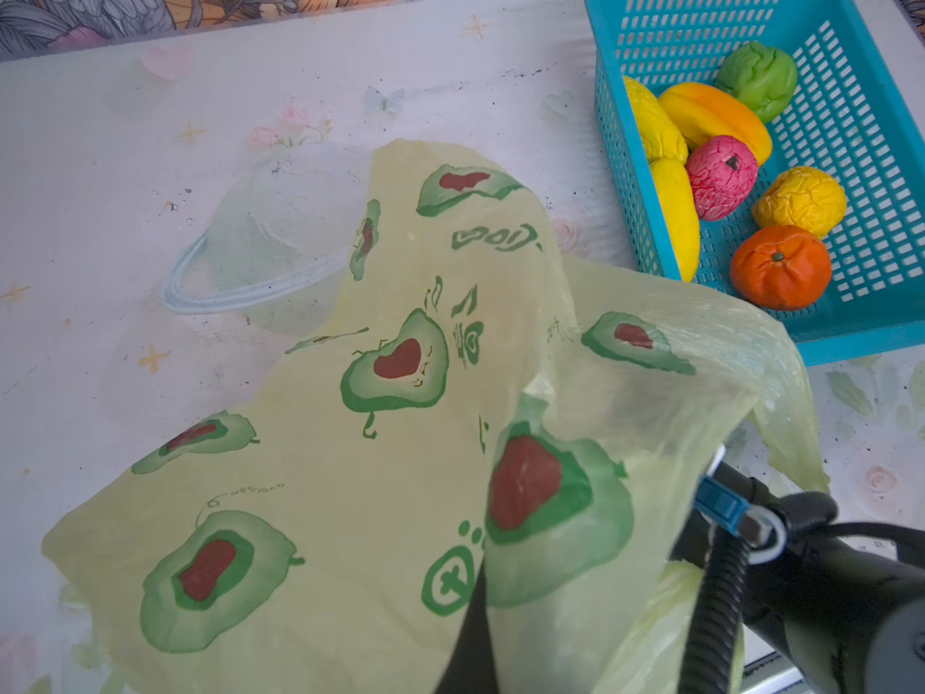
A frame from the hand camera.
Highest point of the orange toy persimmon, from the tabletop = 8 centimeters
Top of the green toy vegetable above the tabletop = 7 centimeters
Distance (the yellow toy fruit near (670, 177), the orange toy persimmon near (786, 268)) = 13 centimeters
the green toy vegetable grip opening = 8 centimeters
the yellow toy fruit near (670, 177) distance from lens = 36 centimeters
